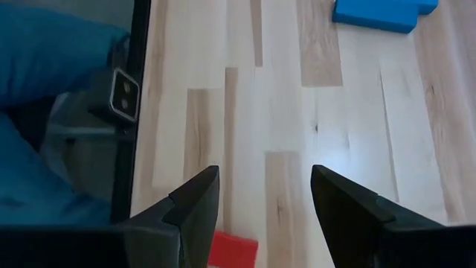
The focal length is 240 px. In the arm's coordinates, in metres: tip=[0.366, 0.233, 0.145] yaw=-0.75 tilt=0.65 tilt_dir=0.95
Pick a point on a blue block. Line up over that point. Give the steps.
Blue block: at (387, 15)
Spot straight below the gripper: (266, 192)
Offset right in the image ≈ 0.142 m
Offset up in the image ≈ 0.194 m
Image right, in the arm's axes = (cos(yaw), sin(yaw)) = (cos(-0.75), sin(-0.75)) = (0.732, -0.682)
Image up, in the arm's axes = (-sin(yaw), cos(yaw)) = (0.682, 0.732)
Move = offset right × image right + offset up × image up = 0.142 × (0.732, -0.682) + 0.194 × (0.682, 0.732) = (0.236, 0.045) m
Goal = tip + move = (0.366, 0.233) + (0.236, 0.045) = (0.602, 0.278) m
Distance to move = √(0.236² + 0.045²) = 0.240 m
Lined up before moving (within 0.02 m)? 0.240 ≥ 0.02, so no
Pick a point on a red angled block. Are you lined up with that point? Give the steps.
Red angled block: at (233, 251)
Spot straight below the gripper: (266, 192)
Offset right in the image ≈ -0.031 m
Offset up in the image ≈ -0.055 m
Image right, in the arm's axes = (cos(yaw), sin(yaw)) = (cos(-0.75), sin(-0.75)) = (0.732, -0.682)
Image up, in the arm's axes = (-sin(yaw), cos(yaw)) = (0.682, 0.732)
Move = offset right × image right + offset up × image up = -0.031 × (0.732, -0.682) + (-0.055) × (0.682, 0.732) = (-0.060, -0.019) m
Goal = tip + move = (0.366, 0.233) + (-0.060, -0.019) = (0.306, 0.214) m
Distance to move = √((-0.060)² + (-0.019)²) = 0.063 m
Lined up (within 0.02 m)? 0.063 ≥ 0.02, so no
